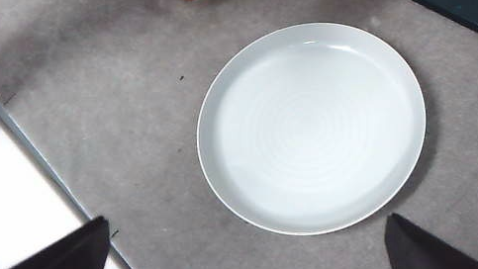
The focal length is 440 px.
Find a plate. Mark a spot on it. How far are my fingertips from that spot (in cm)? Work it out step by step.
Where the fingertips would meet: at (250, 229), depth ~ 12.3 cm
Plate: at (312, 129), depth ~ 37.2 cm
Forward = object depth - fingertip depth = 37.2 - 12.3 = 24.9 cm
Right of the fingertips ~ 5.3 cm
Down from the fingertips ~ -2.4 cm
Total distance = sqrt(forward**2 + right**2 + down**2) = sqrt(24.9**2 + 5.3**2 + (-2.4)**2) = 25.6 cm
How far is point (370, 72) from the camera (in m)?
0.374
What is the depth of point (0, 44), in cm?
55.3
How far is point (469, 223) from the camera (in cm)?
31.1
